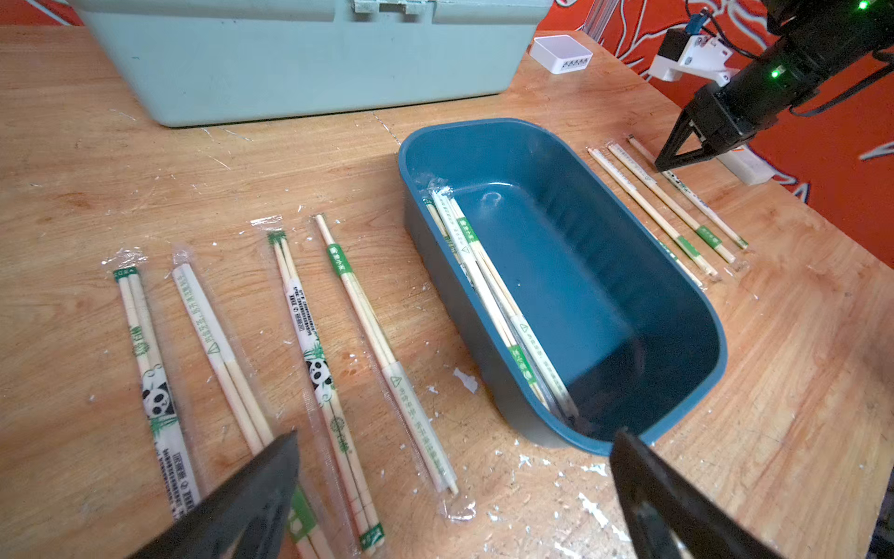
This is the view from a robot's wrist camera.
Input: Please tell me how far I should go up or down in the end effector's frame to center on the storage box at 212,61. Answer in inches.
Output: Move the gripper 4.5 in up.
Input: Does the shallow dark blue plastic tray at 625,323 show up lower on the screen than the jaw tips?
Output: No.
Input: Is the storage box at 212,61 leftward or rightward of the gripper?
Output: Pretty sure it's left.
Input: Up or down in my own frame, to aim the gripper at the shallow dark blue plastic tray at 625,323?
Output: It's down.
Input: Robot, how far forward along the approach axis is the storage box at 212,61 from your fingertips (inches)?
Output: About 8.7 in, forward only.
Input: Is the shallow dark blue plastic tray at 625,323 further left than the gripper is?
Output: no
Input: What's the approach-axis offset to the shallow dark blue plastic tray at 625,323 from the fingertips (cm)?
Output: That'd be 15.6 cm.
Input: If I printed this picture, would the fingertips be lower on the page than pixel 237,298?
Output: Yes.
